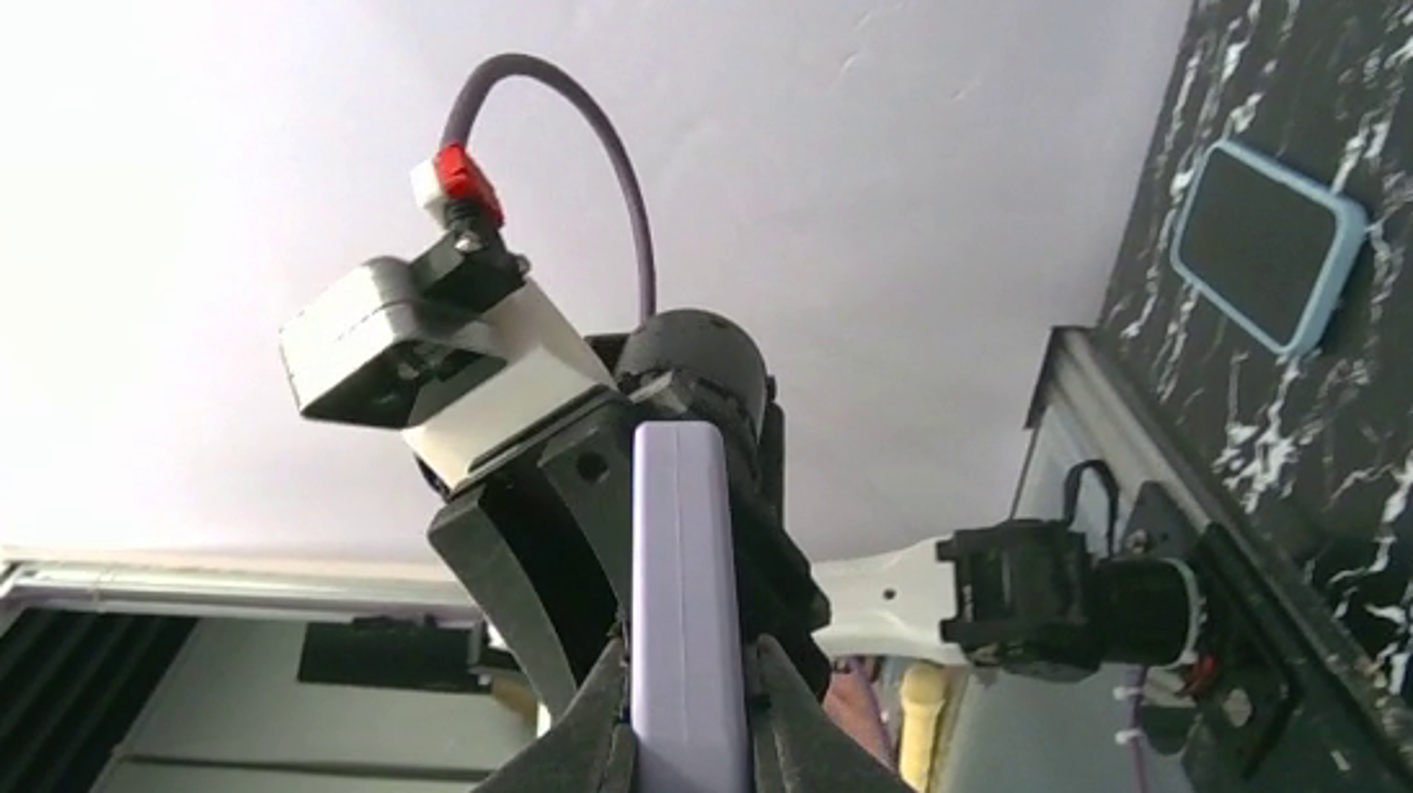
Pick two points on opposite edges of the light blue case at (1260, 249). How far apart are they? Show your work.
True size ≈ 8.0 cm
Opposite edges: (1227, 317), (1298, 173)
Size in pixels = √((1298 - 1227)² + (317 - 173)²) = 161 px
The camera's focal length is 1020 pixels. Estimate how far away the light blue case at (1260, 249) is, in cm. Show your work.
Distance from the camera = focal length · true size / size in pixels = 1020 · 8.0 / 161 = 50.7 cm
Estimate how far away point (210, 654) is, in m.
3.724
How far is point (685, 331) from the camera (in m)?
0.351
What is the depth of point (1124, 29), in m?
0.684
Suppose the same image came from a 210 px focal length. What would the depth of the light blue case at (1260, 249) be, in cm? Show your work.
Distance from the camera = focal length · true size / size in pixels = 210 · 8.0 / 161 = 10.4 cm
